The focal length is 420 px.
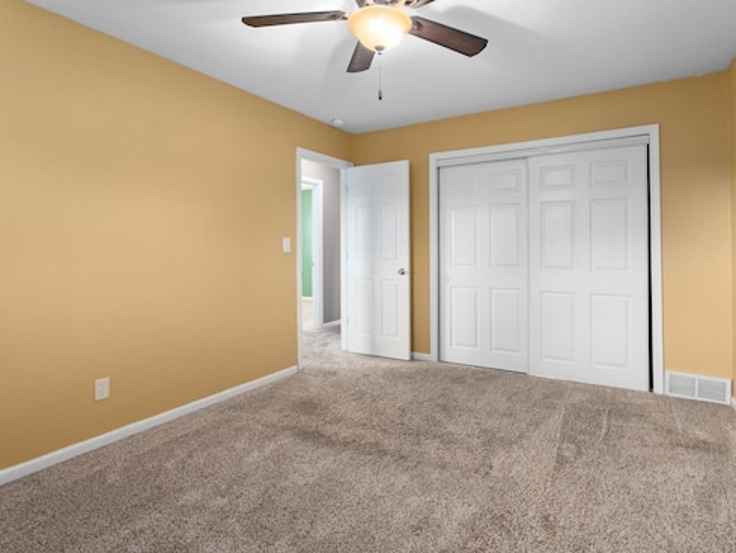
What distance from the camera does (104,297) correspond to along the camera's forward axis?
8.88 feet

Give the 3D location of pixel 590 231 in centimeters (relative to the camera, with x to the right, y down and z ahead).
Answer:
(194, -39, 359)

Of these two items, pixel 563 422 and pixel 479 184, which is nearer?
pixel 563 422

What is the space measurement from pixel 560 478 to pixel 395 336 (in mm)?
2670

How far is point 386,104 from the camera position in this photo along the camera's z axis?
156 inches

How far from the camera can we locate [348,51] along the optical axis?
2.92 metres

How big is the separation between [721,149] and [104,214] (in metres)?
4.33

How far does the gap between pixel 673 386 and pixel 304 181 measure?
5313mm

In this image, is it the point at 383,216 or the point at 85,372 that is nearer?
the point at 85,372

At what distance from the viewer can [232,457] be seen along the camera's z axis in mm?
2455

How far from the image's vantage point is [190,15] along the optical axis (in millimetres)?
2536

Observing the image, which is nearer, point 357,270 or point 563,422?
point 563,422

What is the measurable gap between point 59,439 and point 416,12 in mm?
3193

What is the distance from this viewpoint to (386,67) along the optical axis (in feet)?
10.3

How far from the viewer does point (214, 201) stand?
3.38 metres

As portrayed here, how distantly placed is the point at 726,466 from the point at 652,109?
2672mm

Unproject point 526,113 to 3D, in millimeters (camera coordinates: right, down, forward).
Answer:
(1474, -1506, 3897)

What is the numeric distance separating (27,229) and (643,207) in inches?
166

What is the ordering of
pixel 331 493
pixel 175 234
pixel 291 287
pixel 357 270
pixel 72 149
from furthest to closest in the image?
pixel 357 270 → pixel 291 287 → pixel 175 234 → pixel 72 149 → pixel 331 493

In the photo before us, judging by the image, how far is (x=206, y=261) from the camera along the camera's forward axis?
3335mm

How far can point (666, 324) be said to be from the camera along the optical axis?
10.8 feet

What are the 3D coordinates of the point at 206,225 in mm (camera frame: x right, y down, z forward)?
(-1228, -390, 3330)

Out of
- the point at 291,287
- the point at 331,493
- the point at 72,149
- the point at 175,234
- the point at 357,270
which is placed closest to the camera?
the point at 331,493
